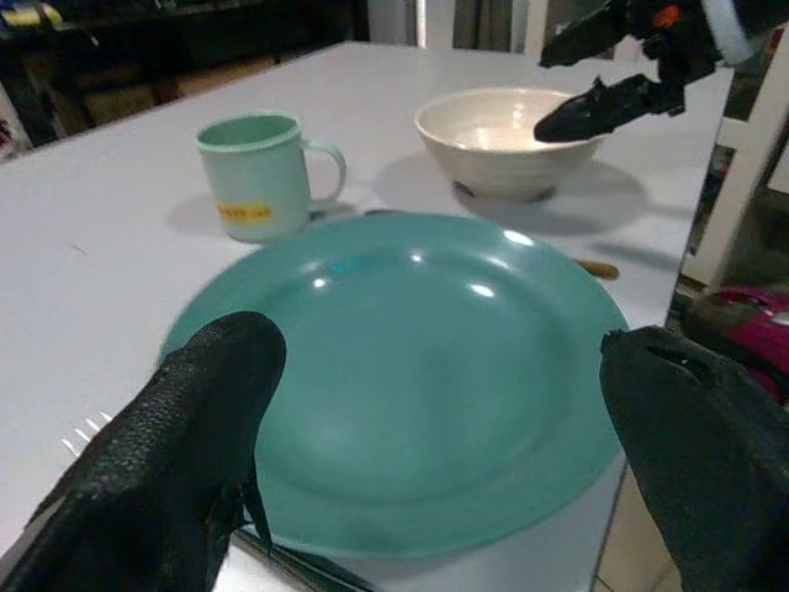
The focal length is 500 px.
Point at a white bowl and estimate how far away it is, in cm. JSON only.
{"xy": [477, 132], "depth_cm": 47.2}
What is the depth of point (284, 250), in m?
0.318
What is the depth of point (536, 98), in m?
0.457
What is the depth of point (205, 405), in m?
0.067
